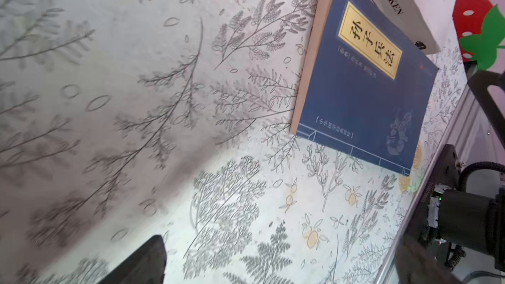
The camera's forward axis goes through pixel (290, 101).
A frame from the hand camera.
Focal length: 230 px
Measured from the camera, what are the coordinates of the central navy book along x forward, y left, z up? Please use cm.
(22.3, -8.1, 3.5)
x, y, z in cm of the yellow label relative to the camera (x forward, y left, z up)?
(21.1, -6.9, 6.8)
